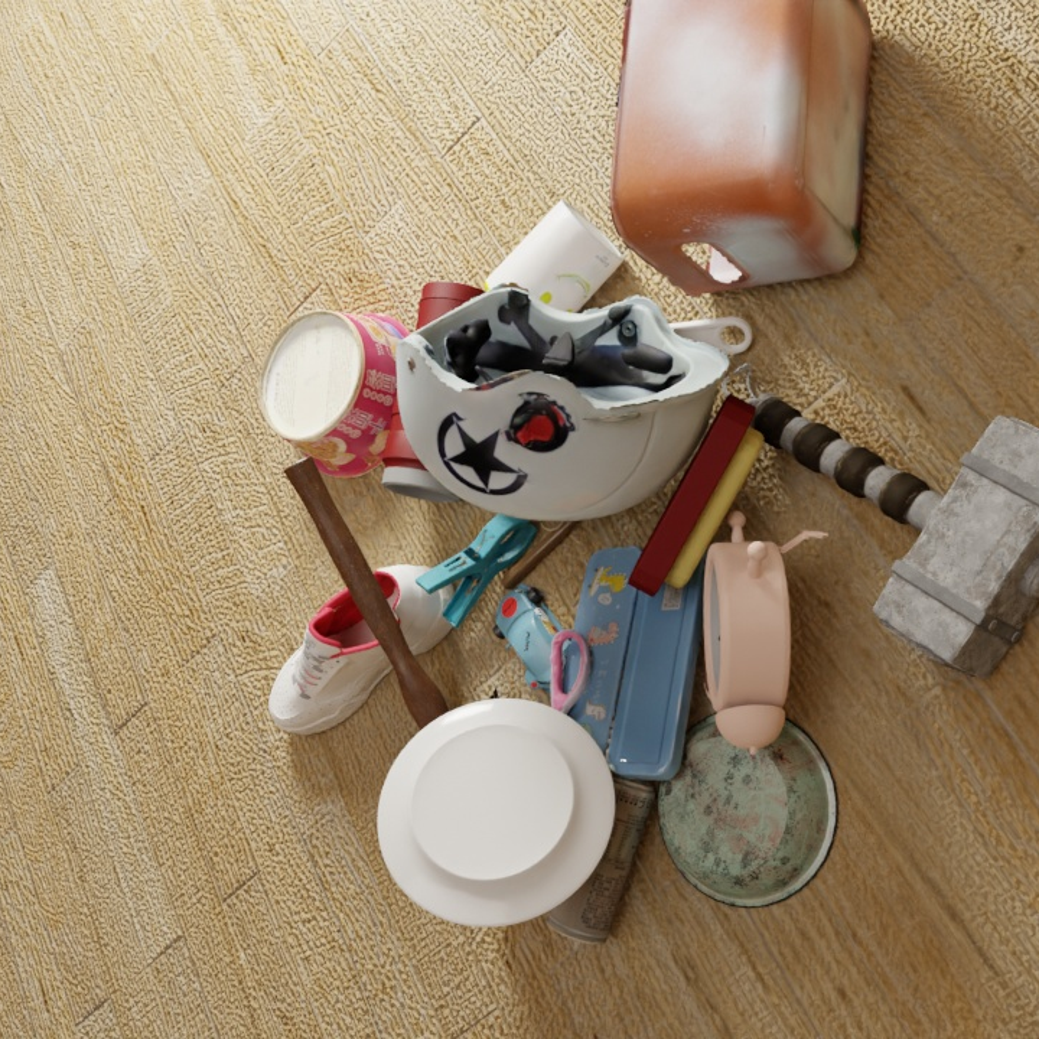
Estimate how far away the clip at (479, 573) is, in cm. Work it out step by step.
Opposite edges: (444, 608), (536, 534)
True span parallel to the image plane ≈ 10.9 cm
Span in pixels = sqrt((536 - 444)^2 + (608 - 534)^2) = 118 px
Focal length ≈ 1320 px
Distance = focal length * true span / span in pixels = 1320 * 10.9 / 118 = 121.9 cm
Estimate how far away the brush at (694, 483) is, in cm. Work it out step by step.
Opposite edges: (751, 405), (639, 591)
True span parallel to the image plane ≈ 17.5 cm
Span in pixels = sqrt((751 - 639)^2 + (591 - 405)^2) = 217 px
Distance = focal length * true span / span in pixels = 1320 * 17.5 / 217 = 106.5 cm
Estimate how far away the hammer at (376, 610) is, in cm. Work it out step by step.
Opposite edges: (300, 461), (433, 719)
True span parallel to the image plane ≈ 25.9 cm
Span in pixels = sqrt((433 - 300)^2 + (719 - 461)^2) = 290 px
Distance = focal length * true span / span in pixels = 1320 * 25.9 / 290 = 117.9 cm
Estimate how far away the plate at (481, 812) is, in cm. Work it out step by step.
Opposite edges: (377, 812), (615, 812)
True span parallel to the image plane ≈ 18.6 cm
Span in pixels = 615 - 377 = 238 px
Distance = focal length * true span / span in pixels = 1320 * 18.6 / 238 = 103.2 cm
